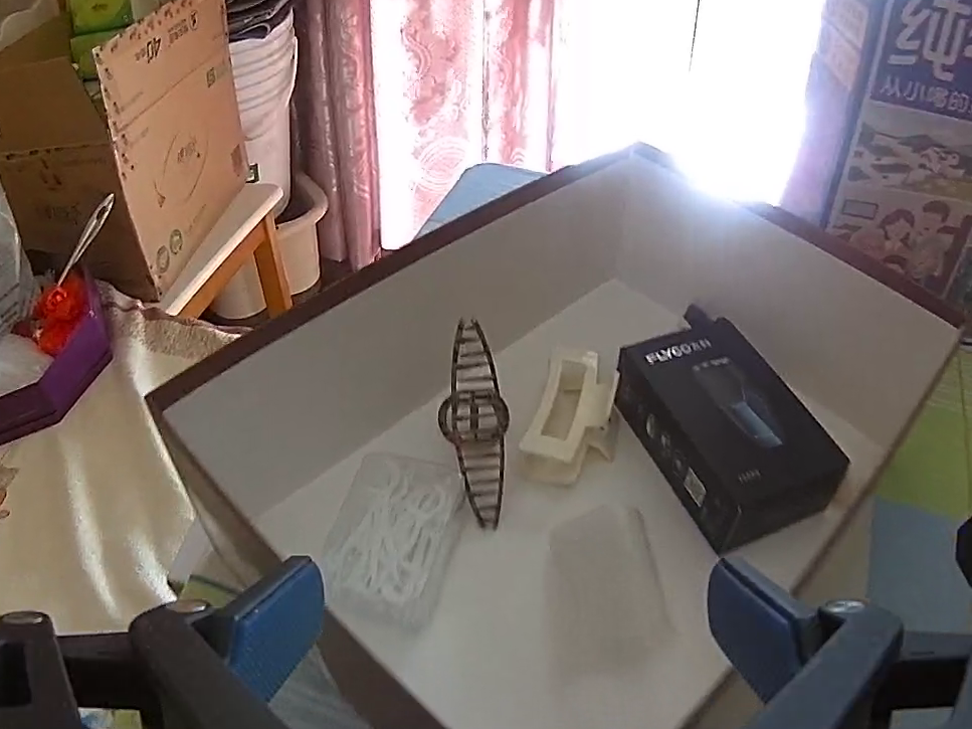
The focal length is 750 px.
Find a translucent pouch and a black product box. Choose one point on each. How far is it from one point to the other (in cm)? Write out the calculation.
Translucent pouch: at (606, 590), depth ≈ 37.9 cm
Black product box: at (735, 441), depth ≈ 39.5 cm
Gap in the image plane ≈ 10.5 cm
Depth gap = 39.5 - 37.9 = 1.6 cm
Distance = sqrt(gap in the image plane^2 + depth gap^2) = sqrt(10.5^2 + 1.6^2) = 10.6 cm
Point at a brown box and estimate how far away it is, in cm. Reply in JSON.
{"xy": [288, 338], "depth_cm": 35.5}
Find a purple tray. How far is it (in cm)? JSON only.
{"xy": [11, 380], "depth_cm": 77.9}
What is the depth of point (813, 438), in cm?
39.7
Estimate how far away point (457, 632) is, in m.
0.36
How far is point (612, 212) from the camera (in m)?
0.51
